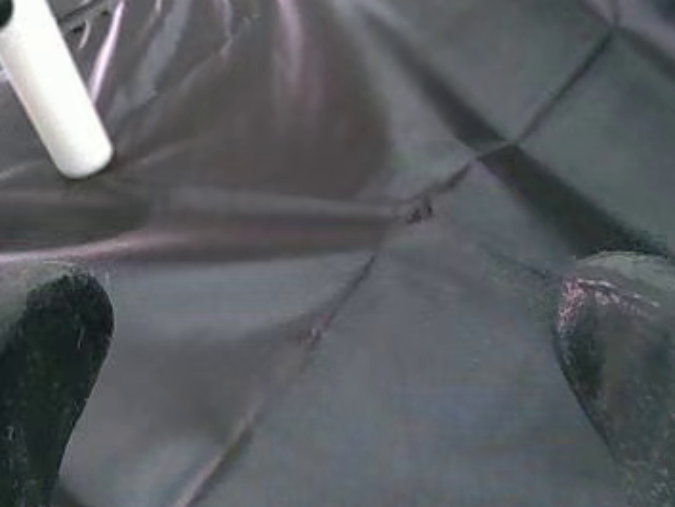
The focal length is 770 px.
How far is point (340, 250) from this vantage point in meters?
0.266

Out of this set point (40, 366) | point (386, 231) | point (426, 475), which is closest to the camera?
point (40, 366)

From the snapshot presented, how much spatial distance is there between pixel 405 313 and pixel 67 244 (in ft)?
0.500

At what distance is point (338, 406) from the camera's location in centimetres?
21.2

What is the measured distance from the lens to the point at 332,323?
0.780 feet

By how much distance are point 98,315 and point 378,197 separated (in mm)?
196

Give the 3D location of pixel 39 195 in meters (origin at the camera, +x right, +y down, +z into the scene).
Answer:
(-0.135, -0.026, 0.339)

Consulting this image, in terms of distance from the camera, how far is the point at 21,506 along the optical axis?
7.5 centimetres

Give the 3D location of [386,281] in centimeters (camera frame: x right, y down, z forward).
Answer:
(1.5, 0.9, 24.9)

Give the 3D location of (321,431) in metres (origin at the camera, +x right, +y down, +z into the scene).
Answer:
(-0.005, 0.047, 0.207)

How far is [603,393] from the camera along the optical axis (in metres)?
0.094

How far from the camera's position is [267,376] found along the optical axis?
225 mm

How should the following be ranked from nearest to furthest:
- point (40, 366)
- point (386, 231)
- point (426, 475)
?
point (40, 366) → point (426, 475) → point (386, 231)

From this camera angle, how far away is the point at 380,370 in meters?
0.220

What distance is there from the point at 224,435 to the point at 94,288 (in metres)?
0.124

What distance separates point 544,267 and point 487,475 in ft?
0.244

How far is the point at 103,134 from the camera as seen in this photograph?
0.337m

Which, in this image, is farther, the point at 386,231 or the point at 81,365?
the point at 386,231

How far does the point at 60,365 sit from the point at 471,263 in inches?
6.96

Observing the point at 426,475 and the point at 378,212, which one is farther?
the point at 378,212

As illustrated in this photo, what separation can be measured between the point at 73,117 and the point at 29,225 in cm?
5.3

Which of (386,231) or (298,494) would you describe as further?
(386,231)

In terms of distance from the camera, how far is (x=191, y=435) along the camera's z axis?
0.213m
